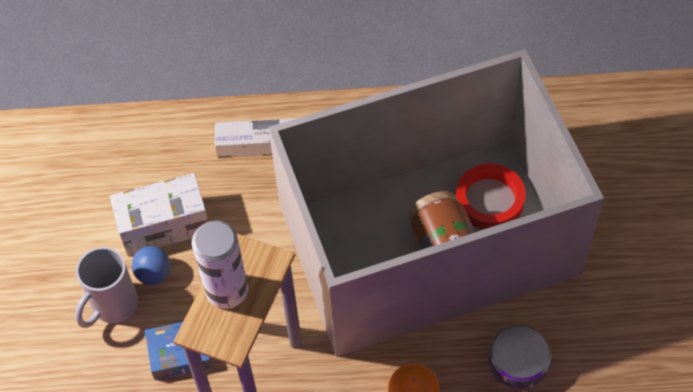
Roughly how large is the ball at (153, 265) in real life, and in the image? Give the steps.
True size ≈ 5.5 cm
Opposite edges: (131, 265), (170, 265)
Size in pixels = 170 - 131 = 39 px
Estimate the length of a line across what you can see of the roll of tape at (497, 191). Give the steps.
True size ≈ 9.7 cm
Opposite edges: (462, 203), (522, 183)
Size in pixels = √((522 - 462)² + (203 - 183)²) = 63 px
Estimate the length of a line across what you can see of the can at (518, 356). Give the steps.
True size ≈ 8.5 cm
Opposite edges: (489, 356), (551, 356)
Size in pixels = 551 - 489 = 62 px
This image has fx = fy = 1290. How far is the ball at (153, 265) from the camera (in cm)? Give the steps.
Distance = focal length × true size / size in pixels = 1290 × 5.5 / 39 = 181.9 cm
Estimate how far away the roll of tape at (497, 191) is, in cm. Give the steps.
Distance = focal length × true size / size in pixels = 1290 × 9.7 / 63 = 198.6 cm
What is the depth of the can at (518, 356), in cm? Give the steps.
Distance = focal length × true size / size in pixels = 1290 × 8.5 / 62 = 176.9 cm
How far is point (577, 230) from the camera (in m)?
1.740
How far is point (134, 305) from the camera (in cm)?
185.6
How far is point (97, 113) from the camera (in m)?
2.046
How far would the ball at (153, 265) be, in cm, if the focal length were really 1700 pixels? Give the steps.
Distance = focal length × true size / size in pixels = 1700 × 5.5 / 39 = 239.7 cm
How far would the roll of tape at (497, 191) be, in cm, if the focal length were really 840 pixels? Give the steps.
Distance = focal length × true size / size in pixels = 840 × 9.7 / 63 = 129.3 cm
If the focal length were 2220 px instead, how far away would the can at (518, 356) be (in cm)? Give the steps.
Distance = focal length × true size / size in pixels = 2220 × 8.5 / 62 = 304.4 cm
